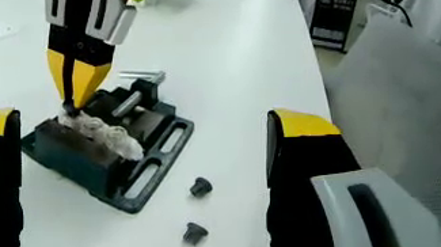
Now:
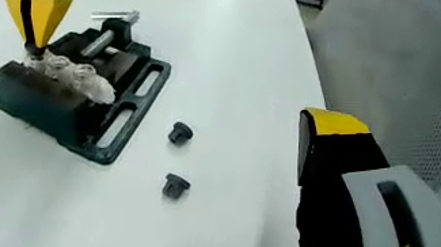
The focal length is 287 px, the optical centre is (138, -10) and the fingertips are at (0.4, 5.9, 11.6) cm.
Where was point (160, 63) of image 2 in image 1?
[184, 121]
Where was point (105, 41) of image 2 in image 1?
[134, 101]
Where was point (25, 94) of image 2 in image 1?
[59, 149]
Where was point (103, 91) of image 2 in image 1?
[133, 150]
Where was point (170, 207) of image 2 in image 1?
out of view
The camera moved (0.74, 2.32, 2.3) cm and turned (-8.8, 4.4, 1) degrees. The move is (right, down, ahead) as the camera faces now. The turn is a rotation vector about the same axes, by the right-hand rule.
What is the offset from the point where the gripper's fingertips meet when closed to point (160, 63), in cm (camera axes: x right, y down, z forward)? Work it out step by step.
Same point in image 1: (184, 121)
Lens distortion: too large to triangulate
Estimated depth ≈ 31.3 cm
Right of the camera ≈ 2.5 cm
Down from the camera ≈ 8.1 cm
Offset = (right, down, depth) - fingertips = (2.5, 8.1, 31.3) - (0.4, 5.9, 11.6) = (2.1, 2.2, 19.7) cm
Between the fingers? no
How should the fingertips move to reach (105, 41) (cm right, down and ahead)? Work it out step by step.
Same point in image 1: (134, 101)
Lens distortion: too large to triangulate
Estimated depth ≈ 28.9 cm
Right of the camera = (x - centre x) × depth / focal length = (105 - 138) × 28.9 / 287 = -3.3 cm
Down from the camera = (y - centre y) × depth / focal length = (41 - (-10)) × 28.9 / 287 = 5.1 cm
Offset = (right, down, depth) - fingertips = (-3.3, 5.1, 28.9) - (0.4, 5.9, 11.6) = (-3.7, -0.8, 17.3) cm
Between the fingers? no
